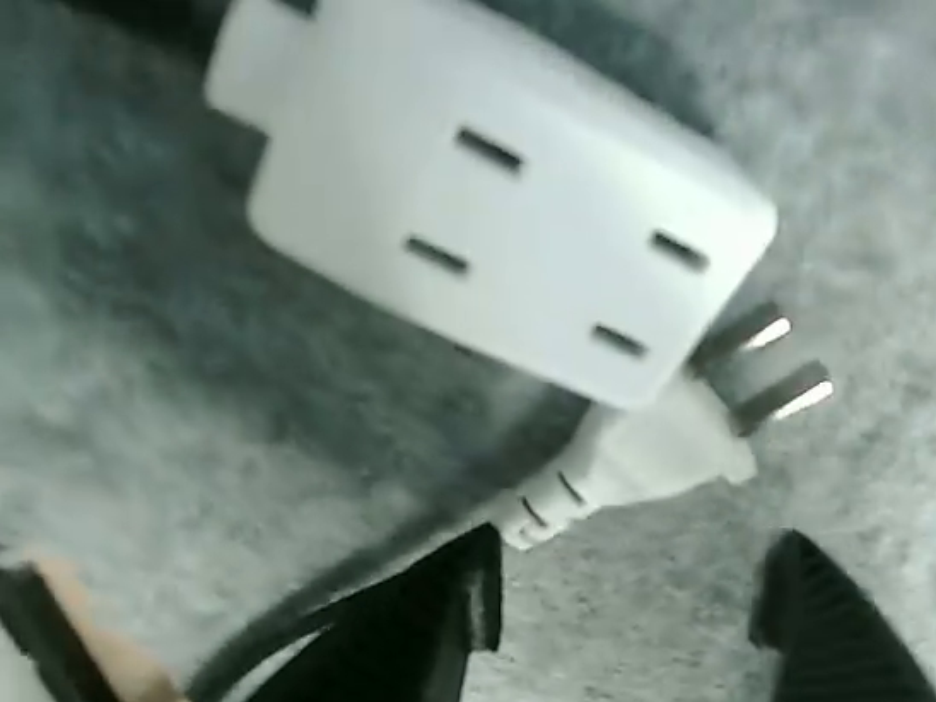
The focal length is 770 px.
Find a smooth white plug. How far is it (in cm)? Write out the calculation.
Pixel: (456, 171)
Endpoints: (220, 37), (713, 317)
Size in the image = sqrt((713 - 220)^2 + (317 - 37)^2) = 567 px
True size ≈ 5.7 cm
Distance from the camera = focal length * true size / size in the image = 770 * 5.7 / 567 = 7.7 cm
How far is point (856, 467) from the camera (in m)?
0.127
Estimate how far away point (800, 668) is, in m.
0.092
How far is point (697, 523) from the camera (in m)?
0.131
